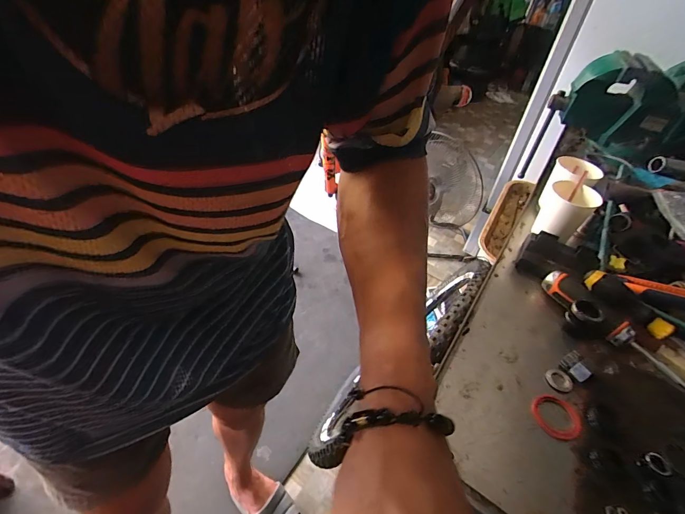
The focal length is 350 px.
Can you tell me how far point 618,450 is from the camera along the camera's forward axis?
12.93 inches

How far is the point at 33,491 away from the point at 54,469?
0.841 m

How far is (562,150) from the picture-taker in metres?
0.806

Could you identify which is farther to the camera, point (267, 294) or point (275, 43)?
point (267, 294)

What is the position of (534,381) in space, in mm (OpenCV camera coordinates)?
(217, 141, 390)

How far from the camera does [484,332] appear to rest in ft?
1.421

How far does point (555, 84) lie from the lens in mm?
1160

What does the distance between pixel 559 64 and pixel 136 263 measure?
4.632 ft

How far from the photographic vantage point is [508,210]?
872 mm

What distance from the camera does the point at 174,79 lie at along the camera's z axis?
0.166m

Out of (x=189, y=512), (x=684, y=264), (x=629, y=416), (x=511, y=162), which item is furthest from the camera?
(x=511, y=162)

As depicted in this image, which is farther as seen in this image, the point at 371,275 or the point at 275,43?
the point at 371,275

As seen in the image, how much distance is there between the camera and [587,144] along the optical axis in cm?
82.7

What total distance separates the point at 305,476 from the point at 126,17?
121.3 centimetres

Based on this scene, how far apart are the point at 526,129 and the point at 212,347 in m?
1.389

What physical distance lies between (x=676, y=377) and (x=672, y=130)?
1.921ft

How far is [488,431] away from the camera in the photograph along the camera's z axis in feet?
1.139

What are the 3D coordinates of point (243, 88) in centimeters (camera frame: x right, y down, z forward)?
(-5.3, -9.0, 18.5)

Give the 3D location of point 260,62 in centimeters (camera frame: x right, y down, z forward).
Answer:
(-4.3, -10.2, 18.0)

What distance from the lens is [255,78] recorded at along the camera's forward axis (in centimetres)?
18.4

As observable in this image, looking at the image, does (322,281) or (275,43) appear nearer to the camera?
(275,43)

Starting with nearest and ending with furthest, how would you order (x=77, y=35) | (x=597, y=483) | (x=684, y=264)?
(x=77, y=35)
(x=597, y=483)
(x=684, y=264)

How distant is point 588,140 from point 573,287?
1.865 ft
